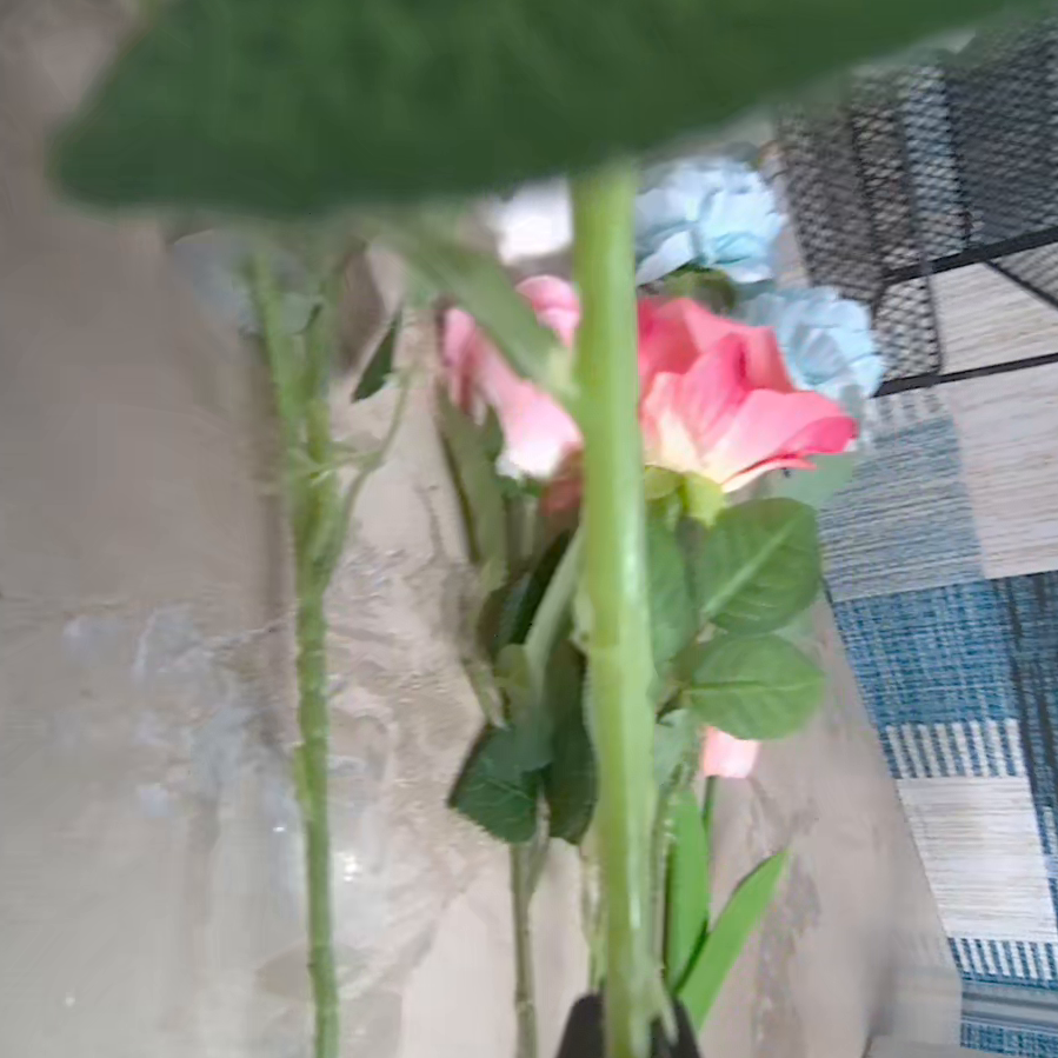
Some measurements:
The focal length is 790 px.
Prompt: What does the big leaf located at x=757, y=686 measure across? Reply in plain English.
Response: A gripper closing on the big leaf located at x=757, y=686 needs an opening of about 0.041 metres.

